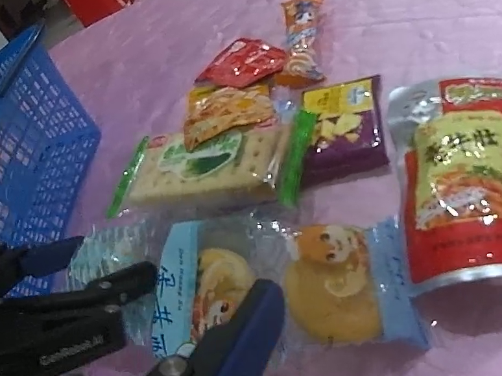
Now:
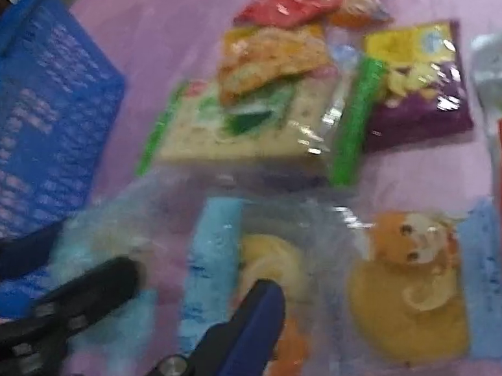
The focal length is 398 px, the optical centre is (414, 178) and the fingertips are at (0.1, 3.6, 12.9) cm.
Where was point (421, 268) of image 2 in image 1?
[337, 266]
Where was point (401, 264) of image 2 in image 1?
[321, 262]
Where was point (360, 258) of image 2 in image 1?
[291, 259]
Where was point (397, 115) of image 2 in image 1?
[327, 155]
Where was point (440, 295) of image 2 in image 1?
[354, 286]
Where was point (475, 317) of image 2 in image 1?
[385, 304]
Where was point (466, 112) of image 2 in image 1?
[382, 150]
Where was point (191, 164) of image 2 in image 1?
[159, 201]
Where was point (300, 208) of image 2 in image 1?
[243, 224]
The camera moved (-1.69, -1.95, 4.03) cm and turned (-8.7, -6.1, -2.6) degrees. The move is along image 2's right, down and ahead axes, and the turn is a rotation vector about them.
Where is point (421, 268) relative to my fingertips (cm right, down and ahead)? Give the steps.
Same point in image 1: (337, 266)
Lens distortion: small
Without the rotation = (337, 266) rotated by (8.7, 6.1, 2.6) degrees = (379, 201)
Disparity in y = 201 - 268 = -67 px
Pixels from centre = 201 - 178 = 23 px
Depth = (focal length · move down - pixels from centre · move ahead) / disparity = (398 · (-1.95) - 23 · 4.03) / (-67) = (-776.1 - 92.69) / (-67) = -868.79 / (-67) = 13.0 cm
Right of the camera = (x - centre x) · depth / focal length = (421 - 414) · 13.0 / 398 = 0.2 cm
Down from the camera = (y - centre y) · depth / focal length = (268 - 178) · 13.0 / 398 = 2.9 cm
Offset = (right, down, depth) - fingertips = (0.2, 2.9, 13.0) - (0.1, 3.6, 12.9) = (0.1, -0.7, 0.1) cm
Is that point where the fingertips would close? yes
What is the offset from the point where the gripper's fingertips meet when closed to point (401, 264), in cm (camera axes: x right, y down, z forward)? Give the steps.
Same point in image 1: (321, 262)
Lens distortion: small
Without the rotation = (321, 262) rotated by (8.7, 6.1, 2.6) degrees = (364, 196)
Disparity in y = 196 - 264 = -68 px
Pixels from centre = 196 - 178 = 18 px
Depth = (focal length · move down - pixels from centre · move ahead) / disparity = (398 · (-1.95) - 18 · 4.03) / (-68) = (-776.1 - 72.54) / (-68) = -848.64 / (-68) = 12.5 cm
Right of the camera = (x - centre x) · depth / focal length = (401 - 414) · 12.5 / 398 = -0.4 cm
Down from the camera = (y - centre y) · depth / focal length = (264 - 178) · 12.5 / 398 = 2.7 cm
Offset = (right, down, depth) - fingertips = (-0.4, 2.7, 12.5) - (0.1, 3.6, 12.9) = (-0.5, -0.9, -0.4) cm
Is that point where the fingertips would close? yes
